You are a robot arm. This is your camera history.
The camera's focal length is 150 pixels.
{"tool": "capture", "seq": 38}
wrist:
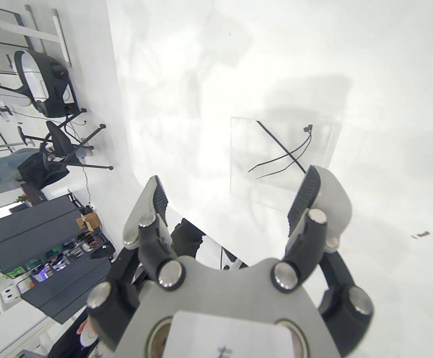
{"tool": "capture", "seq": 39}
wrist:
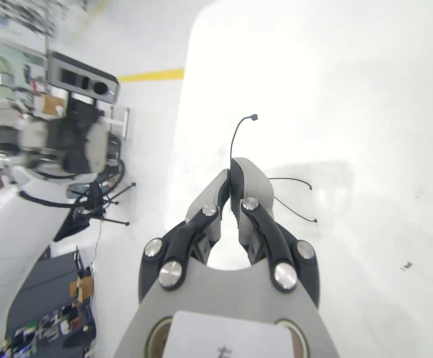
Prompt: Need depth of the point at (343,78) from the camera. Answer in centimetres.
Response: 20.3

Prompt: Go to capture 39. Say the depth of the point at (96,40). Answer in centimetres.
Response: 309.1

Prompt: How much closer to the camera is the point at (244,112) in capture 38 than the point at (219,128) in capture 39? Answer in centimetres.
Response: 15.0

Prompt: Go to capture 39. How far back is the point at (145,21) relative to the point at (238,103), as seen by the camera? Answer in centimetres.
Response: 170.9

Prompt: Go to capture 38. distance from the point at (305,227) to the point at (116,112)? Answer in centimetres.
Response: 216.2

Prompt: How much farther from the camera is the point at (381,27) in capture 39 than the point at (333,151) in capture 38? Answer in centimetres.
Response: 3.6

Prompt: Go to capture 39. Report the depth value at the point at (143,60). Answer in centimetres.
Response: 202.7

